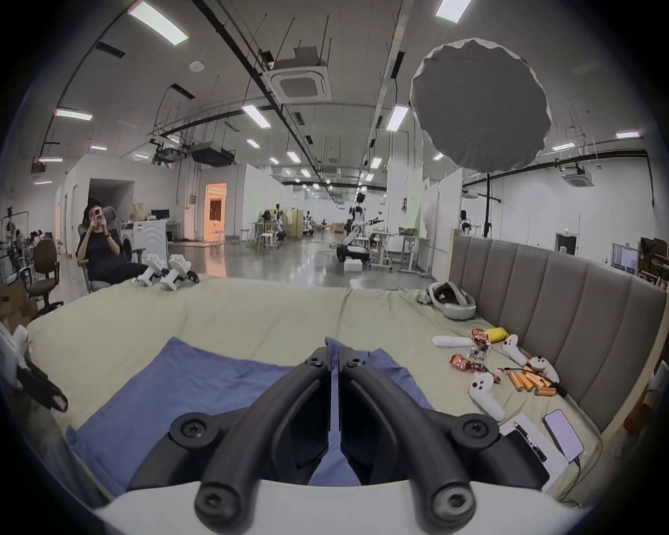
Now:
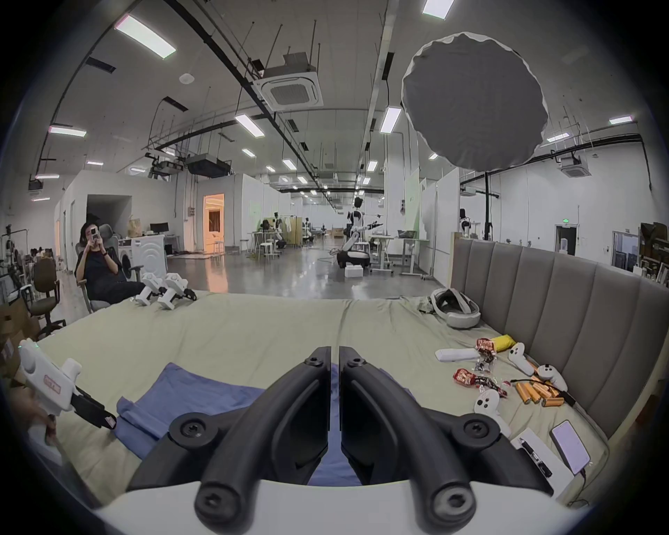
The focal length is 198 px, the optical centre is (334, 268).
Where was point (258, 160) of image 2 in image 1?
[262, 151]
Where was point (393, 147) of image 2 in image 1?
[398, 145]
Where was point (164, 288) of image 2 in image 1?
[167, 270]
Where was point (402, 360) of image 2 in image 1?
[400, 343]
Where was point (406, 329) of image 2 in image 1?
[404, 317]
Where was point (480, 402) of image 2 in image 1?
[475, 385]
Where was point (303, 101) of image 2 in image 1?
[311, 94]
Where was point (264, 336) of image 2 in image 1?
[267, 316]
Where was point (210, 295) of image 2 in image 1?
[212, 278]
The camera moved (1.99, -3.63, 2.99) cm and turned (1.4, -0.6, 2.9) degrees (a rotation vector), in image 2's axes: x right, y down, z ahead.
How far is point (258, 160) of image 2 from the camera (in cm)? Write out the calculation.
In image 1: (262, 151)
Lens distortion: too large to triangulate
Depth by eye ≈ 679.2 cm
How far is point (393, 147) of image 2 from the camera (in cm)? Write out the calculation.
In image 1: (398, 145)
Lens distortion: too large to triangulate
Depth by eye ≈ 538.7 cm
